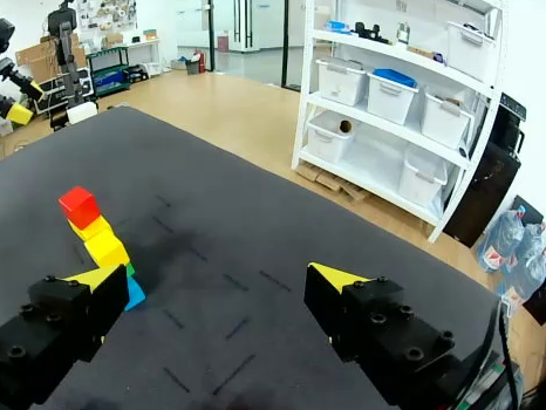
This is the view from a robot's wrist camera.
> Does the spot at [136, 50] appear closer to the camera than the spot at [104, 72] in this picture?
No.
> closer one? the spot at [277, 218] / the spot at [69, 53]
The spot at [277, 218].
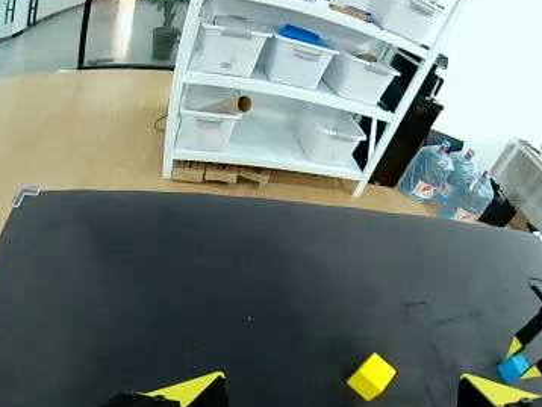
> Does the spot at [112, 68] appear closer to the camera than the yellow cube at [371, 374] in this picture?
No.
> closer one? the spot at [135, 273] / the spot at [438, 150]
The spot at [135, 273].
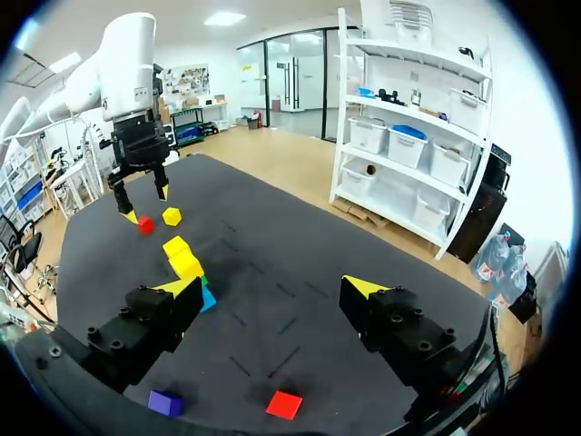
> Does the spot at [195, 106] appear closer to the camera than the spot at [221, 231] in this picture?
No.
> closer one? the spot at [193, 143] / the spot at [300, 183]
The spot at [300, 183].
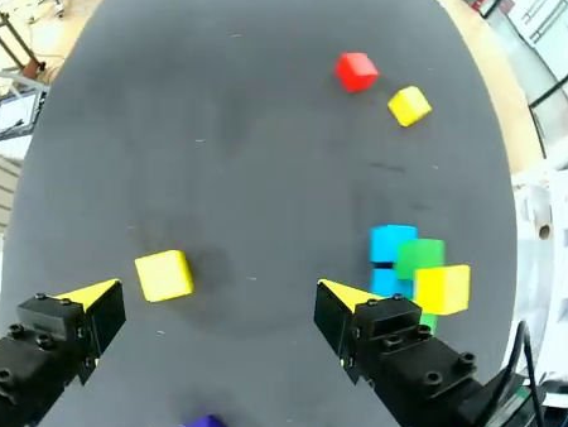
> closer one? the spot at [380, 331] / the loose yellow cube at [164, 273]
The spot at [380, 331].
